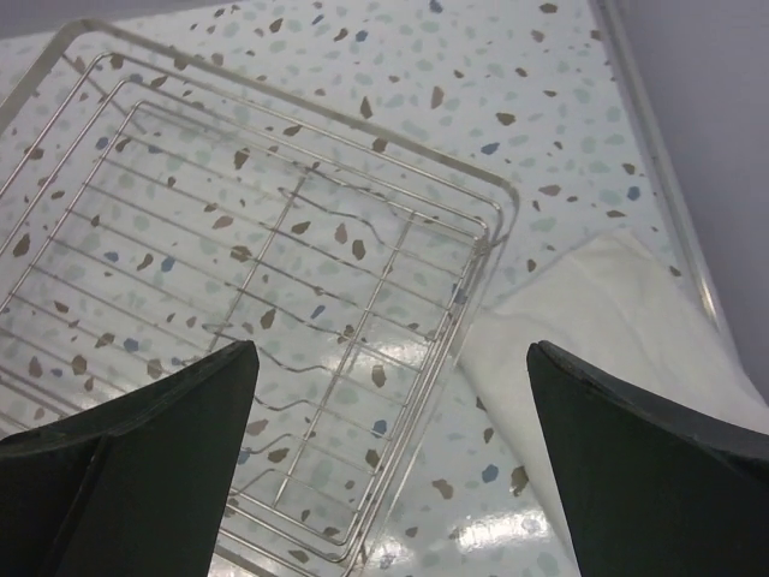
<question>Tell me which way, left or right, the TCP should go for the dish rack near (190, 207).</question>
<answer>Left, I think.</answer>
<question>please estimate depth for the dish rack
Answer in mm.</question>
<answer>The depth is 463 mm.</answer>
